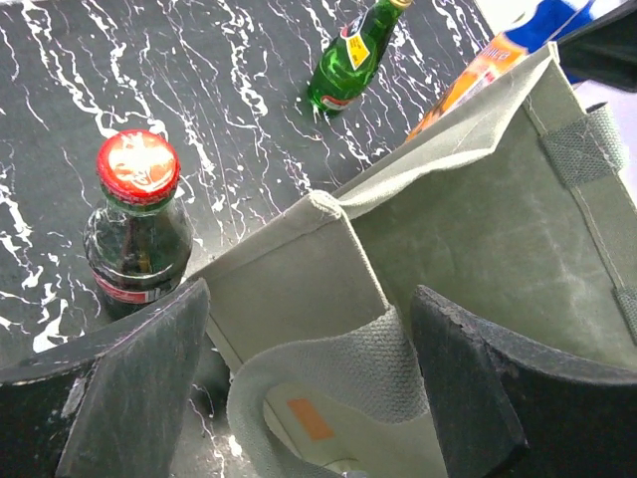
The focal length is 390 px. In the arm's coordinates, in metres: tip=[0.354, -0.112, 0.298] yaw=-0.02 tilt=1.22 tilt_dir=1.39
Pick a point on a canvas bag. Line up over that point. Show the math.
Canvas bag: at (309, 301)
Going straight down, the gripper lands at: (196, 338)
Offset right in the picture ≈ 0.016 m
Offset up in the picture ≈ 0.002 m
Picture right, in the arm's axes = (cos(yaw), sin(yaw)) = (cos(-0.02), sin(-0.02)) = (1.000, -0.020)
Picture up, in the arm's axes = (-sin(yaw), cos(yaw)) = (0.020, 1.000)
Move = offset right * picture right + offset up * picture up = 0.016 * (1.000, -0.020) + 0.002 * (0.020, 1.000) = (0.016, 0.002) m
Target = tip + move = (0.354, -0.112) + (0.016, 0.002) = (0.370, -0.110) m
Length of the move = sqrt(0.016^2 + 0.002^2) = 0.016 m
Lined up before the move (within 0.02 m)? 0.016 < 0.02, so yes
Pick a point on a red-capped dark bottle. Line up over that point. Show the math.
Red-capped dark bottle: at (137, 234)
Going straight down, the gripper lands at: (196, 338)
Offset right in the picture ≈ -0.064 m
Offset up in the picture ≈ 0.031 m
Picture right, in the arm's axes = (cos(yaw), sin(yaw)) = (cos(-0.02), sin(-0.02)) = (1.000, -0.020)
Picture up, in the arm's axes = (-sin(yaw), cos(yaw)) = (0.020, 1.000)
Move = offset right * picture right + offset up * picture up = -0.064 * (1.000, -0.020) + 0.031 * (0.020, 1.000) = (-0.063, 0.032) m
Target = tip + move = (0.354, -0.112) + (-0.063, 0.032) = (0.291, -0.080) m
Length of the move = sqrt((-0.063)^2 + 0.032^2) = 0.071 m
Lined up before the move (within 0.02 m)? 0.071 >= 0.02, so no
